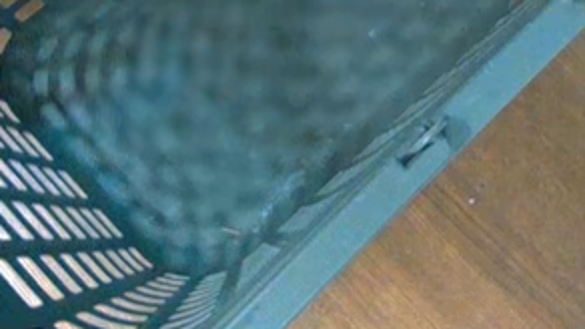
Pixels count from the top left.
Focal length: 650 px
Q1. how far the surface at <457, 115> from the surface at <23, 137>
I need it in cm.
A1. It comes to 34.0 cm.

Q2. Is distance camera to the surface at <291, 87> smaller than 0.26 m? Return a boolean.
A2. false

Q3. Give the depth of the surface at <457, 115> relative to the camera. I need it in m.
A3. Its depth is about 0.236 m.

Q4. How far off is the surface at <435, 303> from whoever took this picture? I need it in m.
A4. Roughly 0.503 m.

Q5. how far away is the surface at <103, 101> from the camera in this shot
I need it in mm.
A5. It's roughly 505 mm from the lens.

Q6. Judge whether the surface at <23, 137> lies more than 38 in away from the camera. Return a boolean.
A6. false

